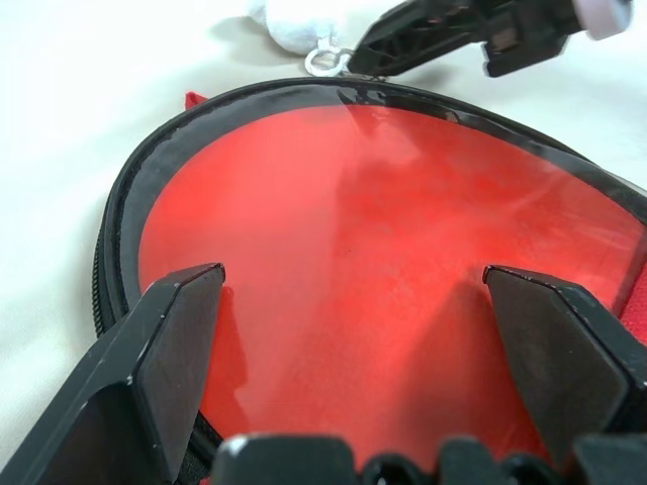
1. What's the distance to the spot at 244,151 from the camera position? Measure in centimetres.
Roughly 14.2 centimetres.
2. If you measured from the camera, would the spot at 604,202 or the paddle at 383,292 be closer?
The paddle at 383,292.
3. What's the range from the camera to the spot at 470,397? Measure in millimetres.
Roughly 93 millimetres.
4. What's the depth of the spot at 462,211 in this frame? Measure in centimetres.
Roughly 13.6 centimetres.
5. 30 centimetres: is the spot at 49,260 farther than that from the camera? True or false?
False.
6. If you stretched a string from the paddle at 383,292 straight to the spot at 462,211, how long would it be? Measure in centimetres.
Roughly 4.6 centimetres.
